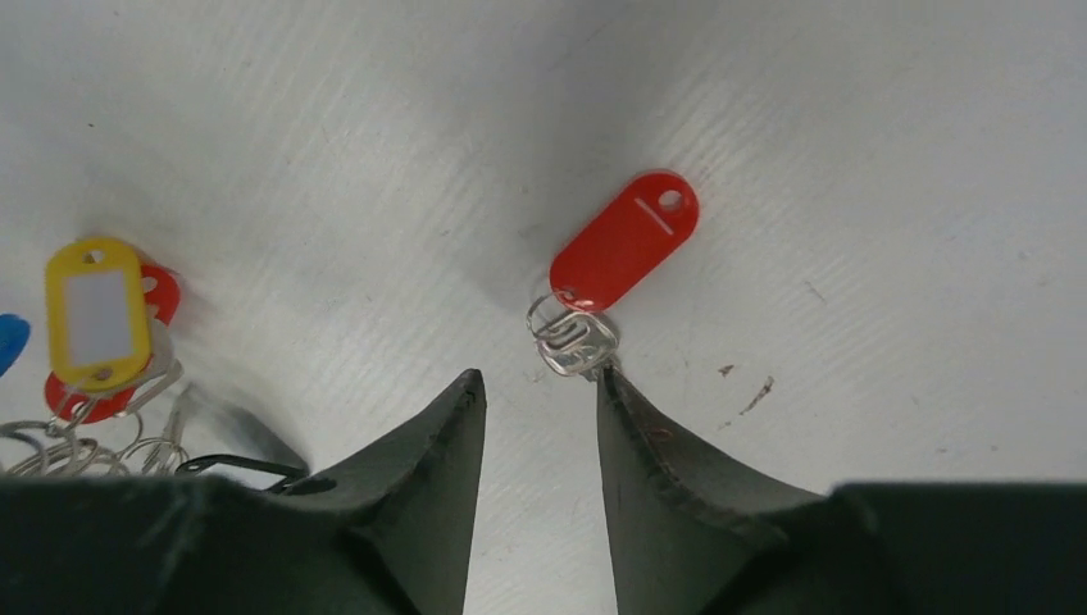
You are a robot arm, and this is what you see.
The red tag at 644,224 from the yellow tag at 100,333, distance, in cm?
=> 15.4cm
From this photo, how wide is the red tag at 644,224, in cm?
=> 2.2cm
Please tell me the depth of the red tag at 644,224 as seen from the camera. I need it in cm.
=> 15.0cm
How long is the red tag at 644,224, in cm?
=> 4.8cm
